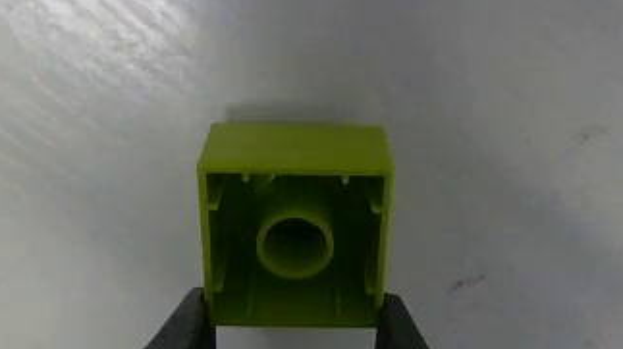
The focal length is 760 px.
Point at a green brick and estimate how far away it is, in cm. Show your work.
Pixel: (292, 191)
Edge pixels: (295, 124), (295, 326)
Apparent size = 326 - 124 = 202 px
Actual size ≈ 3.7 cm
Distance from the camera = focal length × actual size / apparent size = 760 × 3.7 / 202 = 13.9 cm
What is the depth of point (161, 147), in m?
0.14
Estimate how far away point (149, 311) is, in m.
0.16
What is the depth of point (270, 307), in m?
0.14
